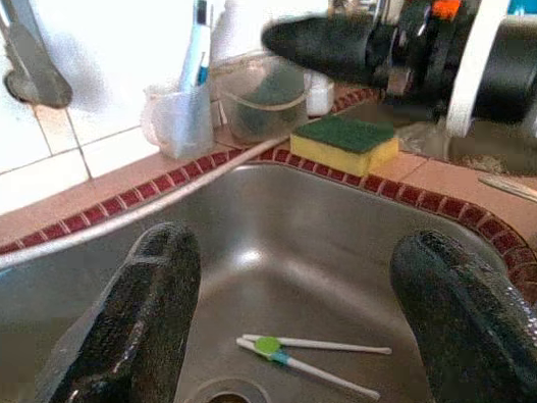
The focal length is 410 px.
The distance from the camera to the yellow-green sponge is 16.1 inches.
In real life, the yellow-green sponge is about 4.5 inches long.
